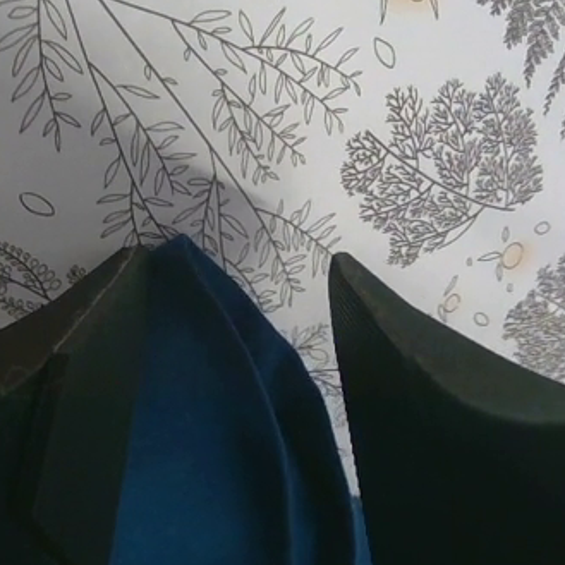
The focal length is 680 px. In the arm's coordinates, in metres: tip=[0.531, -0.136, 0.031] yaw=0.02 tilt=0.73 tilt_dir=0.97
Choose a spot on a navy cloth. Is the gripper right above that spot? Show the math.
Navy cloth: at (236, 500)
Going straight down, the gripper lands at: (208, 246)
Gap right in the picture ≈ 0.005 m
Gap up in the picture ≈ -0.073 m
Picture right, in the arm's axes = (cos(yaw), sin(yaw)) = (cos(0.02), sin(0.02)) = (1.000, 0.020)
Picture up, in the arm's axes = (-sin(yaw), cos(yaw)) = (-0.020, 1.000)
Move = gap right * picture right + gap up * picture up = 0.005 * (1.000, 0.020) + (-0.073) * (-0.020, 1.000) = (0.006, -0.073) m
Target = tip + move = (0.531, -0.136) + (0.006, -0.073) = (0.537, -0.209) m
Length of the move = sqrt(0.006^2 + (-0.073)^2) = 0.073 m
Lined up (within 0.02 m)? 0.073 >= 0.02, so no
